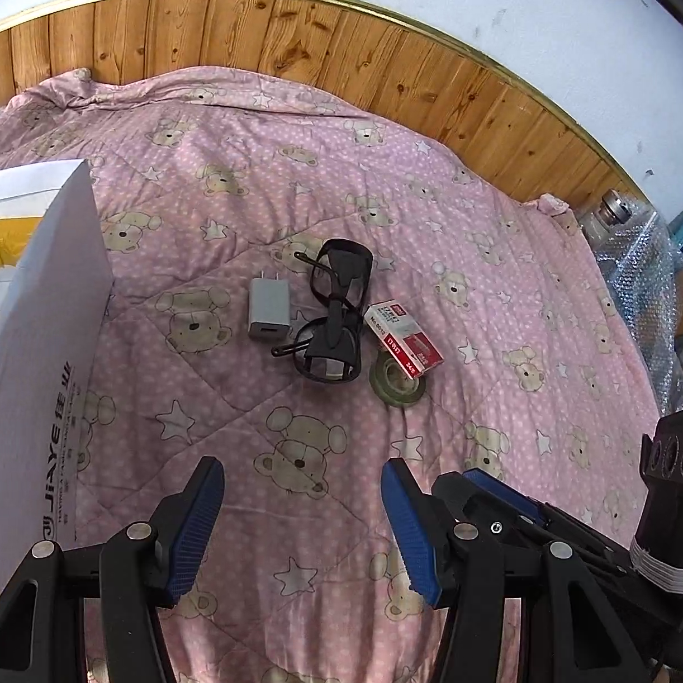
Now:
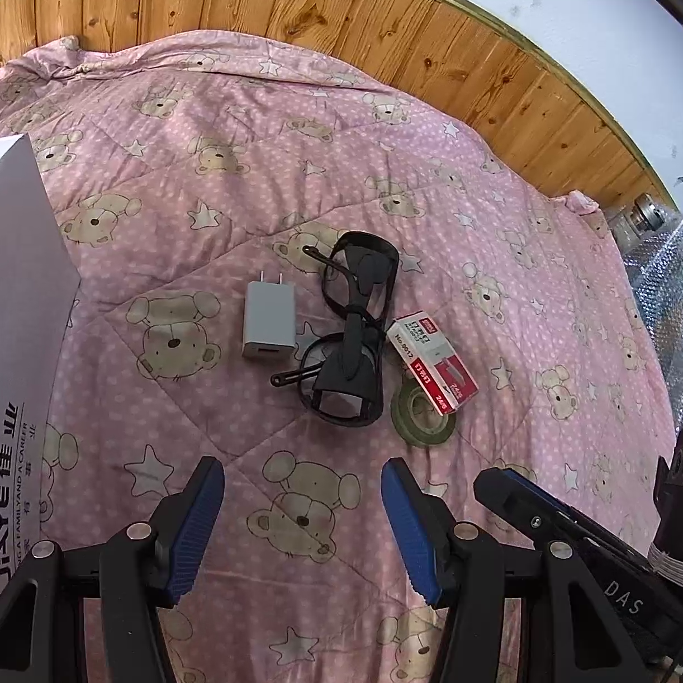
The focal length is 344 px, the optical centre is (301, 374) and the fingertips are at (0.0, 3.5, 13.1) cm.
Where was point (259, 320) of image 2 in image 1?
[261, 308]
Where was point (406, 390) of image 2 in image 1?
[381, 361]
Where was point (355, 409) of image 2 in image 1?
[339, 372]
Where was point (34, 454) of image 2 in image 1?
[77, 413]
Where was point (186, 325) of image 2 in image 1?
[203, 312]
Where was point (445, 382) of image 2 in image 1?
[412, 351]
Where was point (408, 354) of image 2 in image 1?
[381, 331]
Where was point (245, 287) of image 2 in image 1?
[249, 282]
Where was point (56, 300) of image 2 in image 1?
[98, 292]
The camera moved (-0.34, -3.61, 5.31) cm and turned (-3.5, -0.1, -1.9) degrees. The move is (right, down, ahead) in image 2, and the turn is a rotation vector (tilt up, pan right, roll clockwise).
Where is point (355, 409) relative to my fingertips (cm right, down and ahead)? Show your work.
In image 1: (339, 372)
Lens distortion: small
Corrected for the turn = (339, 372) rotated by (3.5, 0.1, 1.9) degrees = (340, 352)
Disparity in y = 352 - 409 = -57 px
Pixels from centre = 352 - 374 = -22 px
Depth = (focal length × move down - pixels from centre × move ahead) / disparity = (344 × (-3.61) - (-22) × 5.31) / (-57) = (-1241.84 - (-116.82)) / (-57) = -1125.02 / (-57) = 19.7 cm
Right of the camera = (x - centre x) × depth / focal length = (355 - 301) × 19.7 / 344 = 3.1 cm
Down from the camera = (y - centre y) × depth / focal length = (409 - 374) × 19.7 / 344 = 2.0 cm
From the fingertips = (right, down, depth) - fingertips = (3.1, 2.0, 19.7) - (0.0, 3.5, 13.1) = (3.1, -1.5, 6.6) cm
If I closed now, would that point be between the fingertips? no
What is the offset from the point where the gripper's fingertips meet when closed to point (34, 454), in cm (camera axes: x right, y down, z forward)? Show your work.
In image 1: (77, 413)
Lens distortion: too large to triangulate
Depth ≈ 14.2 cm
Right of the camera ≈ -14.6 cm
Down from the camera ≈ 4.4 cm
From the fingertips = (right, down, depth) - fingertips = (-14.6, 4.4, 14.2) - (0.0, 3.5, 13.1) = (-14.6, 0.9, 1.1) cm
If I closed now, would that point be between the fingertips? no
